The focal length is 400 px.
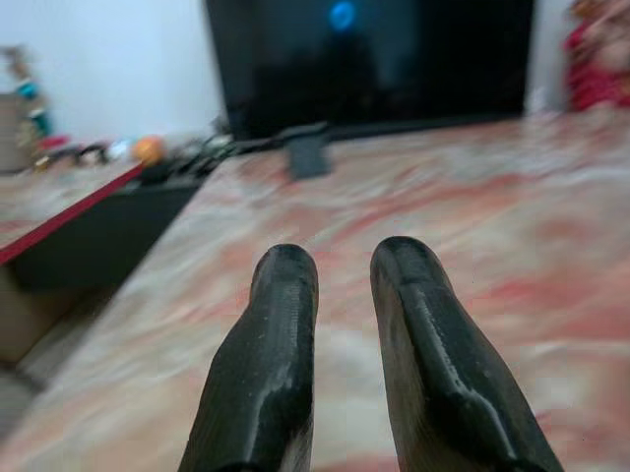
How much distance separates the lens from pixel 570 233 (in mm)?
376

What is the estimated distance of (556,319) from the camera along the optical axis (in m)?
0.271

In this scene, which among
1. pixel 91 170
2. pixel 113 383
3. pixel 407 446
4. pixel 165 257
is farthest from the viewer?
pixel 91 170

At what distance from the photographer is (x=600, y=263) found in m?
0.325

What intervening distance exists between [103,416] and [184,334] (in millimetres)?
78

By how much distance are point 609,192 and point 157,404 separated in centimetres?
50.2

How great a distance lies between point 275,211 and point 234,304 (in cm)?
21.1

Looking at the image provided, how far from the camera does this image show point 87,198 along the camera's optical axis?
0.730 metres

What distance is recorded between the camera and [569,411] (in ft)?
0.680

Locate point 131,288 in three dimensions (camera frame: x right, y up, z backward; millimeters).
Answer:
(-184, -53, -386)

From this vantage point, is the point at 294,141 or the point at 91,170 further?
the point at 91,170

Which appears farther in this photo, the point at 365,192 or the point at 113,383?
the point at 365,192

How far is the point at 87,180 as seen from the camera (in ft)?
2.753

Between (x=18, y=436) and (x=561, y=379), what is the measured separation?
1.061 feet

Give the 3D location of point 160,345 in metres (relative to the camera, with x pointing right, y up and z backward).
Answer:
(-0.120, -0.084, -0.300)

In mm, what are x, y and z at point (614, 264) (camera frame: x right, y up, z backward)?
(240, -24, -321)

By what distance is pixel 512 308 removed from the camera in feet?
0.944

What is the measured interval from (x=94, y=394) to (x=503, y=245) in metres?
0.354

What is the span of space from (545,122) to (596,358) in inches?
29.52

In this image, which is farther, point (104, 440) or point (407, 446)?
point (104, 440)

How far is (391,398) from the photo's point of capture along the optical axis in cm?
8.6

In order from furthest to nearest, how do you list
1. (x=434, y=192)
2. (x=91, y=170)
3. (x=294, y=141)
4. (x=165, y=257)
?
(x=91, y=170) → (x=294, y=141) → (x=434, y=192) → (x=165, y=257)

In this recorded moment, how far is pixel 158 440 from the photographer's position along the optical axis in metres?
0.223
